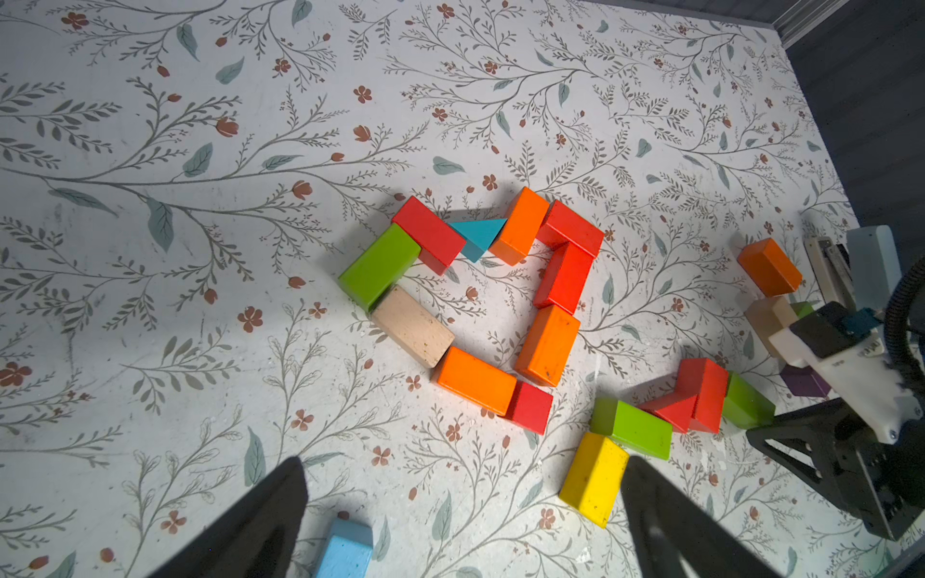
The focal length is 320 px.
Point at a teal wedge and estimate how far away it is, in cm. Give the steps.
Pixel: (478, 238)
Endpoints: (477, 221), (480, 258)
Size in pixels = √((480 - 477)² + (258 - 221)²) = 37 px
Physical size ≈ 3.0 cm
Depth = focal length · physical size / size in pixels = 320 · 3.0 / 37 = 25.9 cm
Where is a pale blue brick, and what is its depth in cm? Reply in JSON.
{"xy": [345, 551], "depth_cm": 20.3}
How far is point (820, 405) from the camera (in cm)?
29.1
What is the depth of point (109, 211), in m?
0.228
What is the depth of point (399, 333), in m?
0.240
